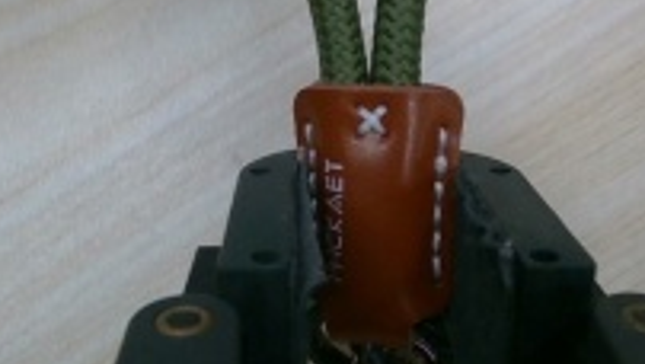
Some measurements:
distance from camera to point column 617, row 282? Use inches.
5.3 inches

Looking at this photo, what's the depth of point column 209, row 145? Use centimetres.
13.5 centimetres

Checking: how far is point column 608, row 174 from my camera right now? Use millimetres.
138 millimetres

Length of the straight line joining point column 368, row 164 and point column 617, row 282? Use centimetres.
7.6 centimetres

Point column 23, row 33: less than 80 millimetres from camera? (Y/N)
N

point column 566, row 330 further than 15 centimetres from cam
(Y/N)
N

